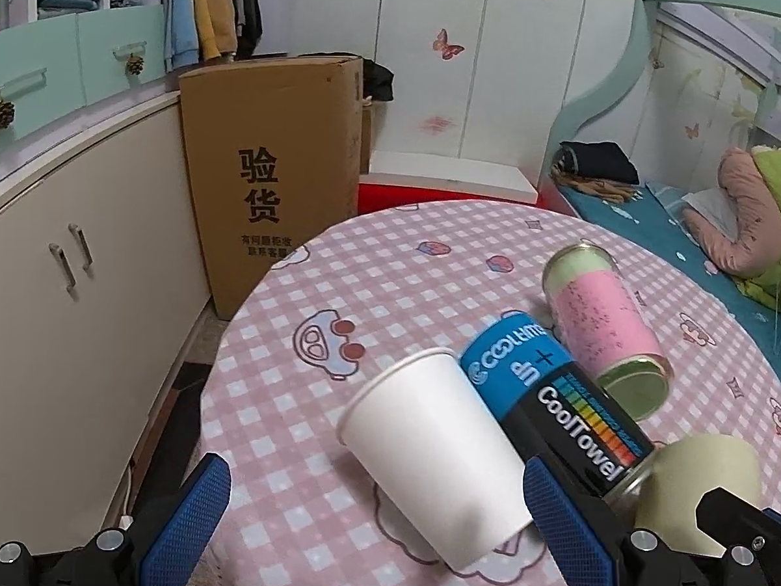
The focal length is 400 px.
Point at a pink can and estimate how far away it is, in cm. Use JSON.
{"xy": [601, 326], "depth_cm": 22.2}
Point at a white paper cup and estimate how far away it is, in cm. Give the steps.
Location: (417, 426)
Edge pixels: (387, 494), (496, 422)
Size in the image = √((496 − 387)² + (494 − 422)²) = 131 px
Real size ≈ 5.8 cm
Depth = focal length × real size / size in the image = 400 × 5.8 / 131 = 17.7 cm
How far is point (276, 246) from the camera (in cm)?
109.7
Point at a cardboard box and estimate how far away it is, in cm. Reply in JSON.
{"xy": [272, 132], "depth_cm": 85.4}
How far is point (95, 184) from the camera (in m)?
0.601
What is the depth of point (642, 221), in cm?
120.7
